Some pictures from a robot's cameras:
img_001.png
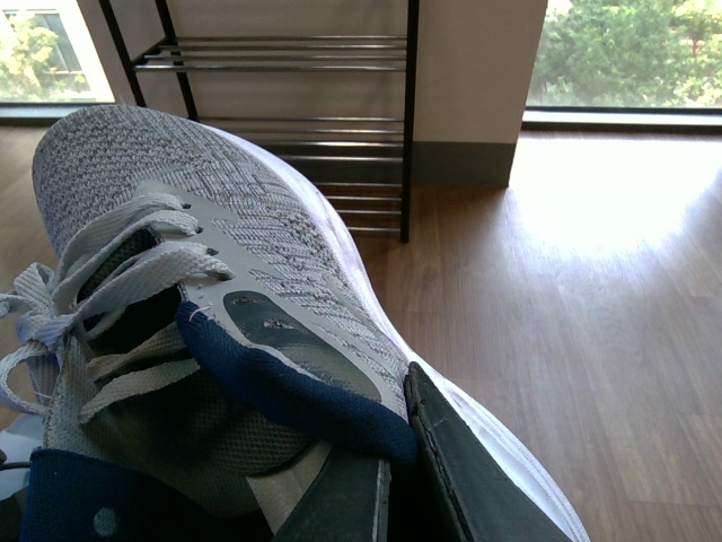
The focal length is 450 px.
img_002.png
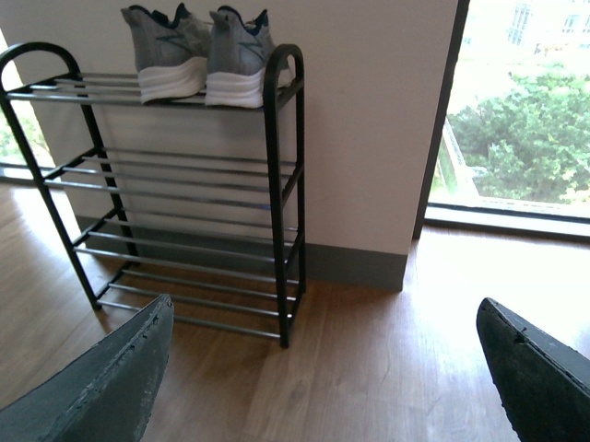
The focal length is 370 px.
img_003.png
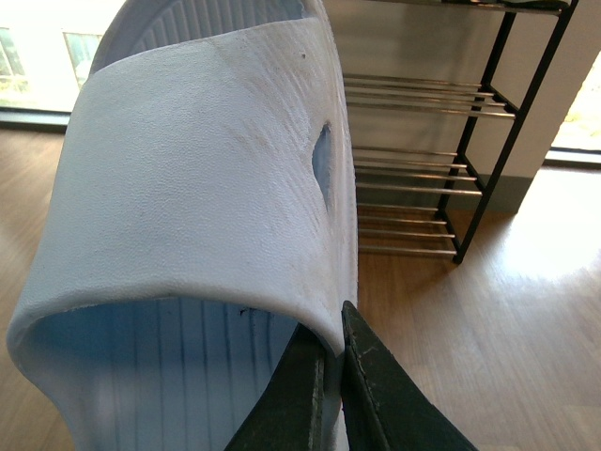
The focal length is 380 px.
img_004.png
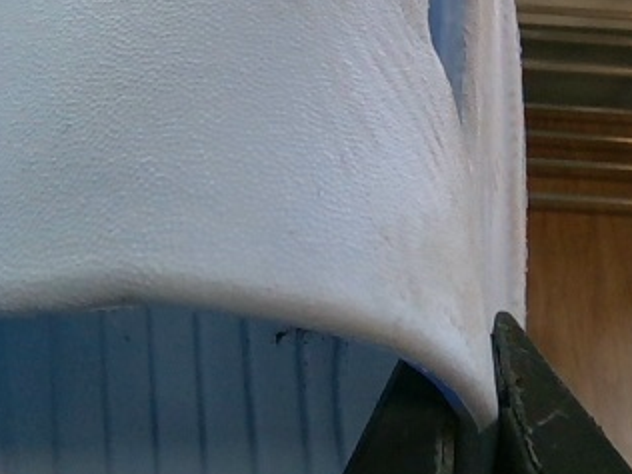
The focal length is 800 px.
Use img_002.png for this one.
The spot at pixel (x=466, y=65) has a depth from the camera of 98.1 cm.
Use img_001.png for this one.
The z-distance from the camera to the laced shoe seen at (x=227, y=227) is 13.5 cm.
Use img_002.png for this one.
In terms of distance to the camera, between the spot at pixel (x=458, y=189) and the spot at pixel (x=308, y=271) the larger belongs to the spot at pixel (x=458, y=189).
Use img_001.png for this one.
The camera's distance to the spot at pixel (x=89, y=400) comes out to 11.2 cm.
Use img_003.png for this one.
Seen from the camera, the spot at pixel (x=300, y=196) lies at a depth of 8.0 cm.
